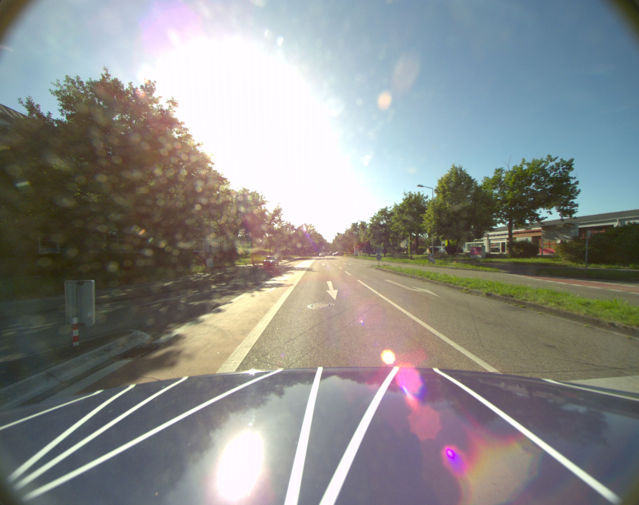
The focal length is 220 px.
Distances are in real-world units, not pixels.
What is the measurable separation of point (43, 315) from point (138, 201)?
644cm

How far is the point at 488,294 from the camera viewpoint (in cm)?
724

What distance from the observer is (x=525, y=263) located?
2082 cm

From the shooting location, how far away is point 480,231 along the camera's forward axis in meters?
20.5

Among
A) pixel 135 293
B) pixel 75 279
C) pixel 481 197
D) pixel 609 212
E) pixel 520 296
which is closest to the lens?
pixel 520 296

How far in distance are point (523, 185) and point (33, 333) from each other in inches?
1310

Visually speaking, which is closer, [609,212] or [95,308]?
[95,308]

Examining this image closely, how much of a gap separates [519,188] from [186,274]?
110 ft

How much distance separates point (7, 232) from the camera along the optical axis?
11384 mm

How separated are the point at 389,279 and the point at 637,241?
61.6ft

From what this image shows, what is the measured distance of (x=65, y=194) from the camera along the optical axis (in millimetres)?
9931

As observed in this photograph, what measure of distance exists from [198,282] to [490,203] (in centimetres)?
2449

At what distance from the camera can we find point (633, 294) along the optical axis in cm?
831

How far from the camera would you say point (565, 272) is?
1504 centimetres

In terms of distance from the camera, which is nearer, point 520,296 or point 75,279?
point 520,296

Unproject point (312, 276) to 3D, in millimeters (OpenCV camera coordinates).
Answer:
(-618, 1561, 16036)

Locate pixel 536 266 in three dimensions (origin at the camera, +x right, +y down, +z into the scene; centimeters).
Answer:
(1861, 98, 1936)

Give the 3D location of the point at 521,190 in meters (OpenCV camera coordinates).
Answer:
(19.78, -6.35, 22.08)

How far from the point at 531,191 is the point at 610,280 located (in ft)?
43.4

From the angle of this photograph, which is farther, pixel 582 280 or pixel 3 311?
pixel 582 280

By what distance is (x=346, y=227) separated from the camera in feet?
227

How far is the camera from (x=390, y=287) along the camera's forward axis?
10388mm

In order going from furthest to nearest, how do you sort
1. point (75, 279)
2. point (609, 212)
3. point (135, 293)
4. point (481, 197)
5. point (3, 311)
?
point (609, 212) > point (481, 197) > point (75, 279) > point (135, 293) > point (3, 311)
